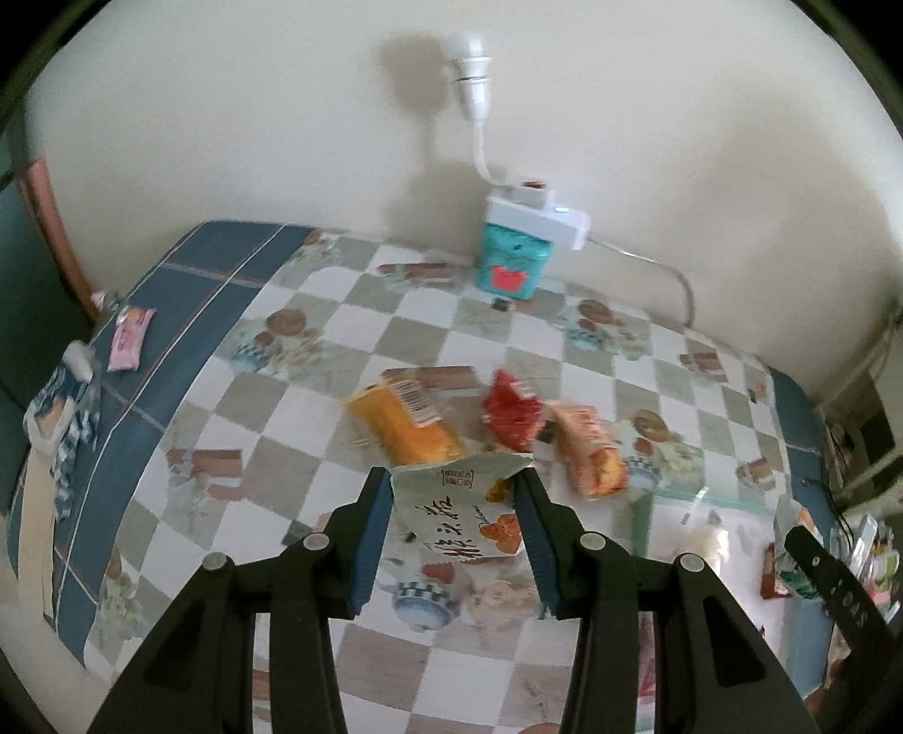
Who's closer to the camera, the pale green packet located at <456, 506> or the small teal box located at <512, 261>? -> The pale green packet
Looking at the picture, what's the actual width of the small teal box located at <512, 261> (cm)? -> 7 cm
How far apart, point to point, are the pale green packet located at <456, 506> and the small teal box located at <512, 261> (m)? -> 0.32 m
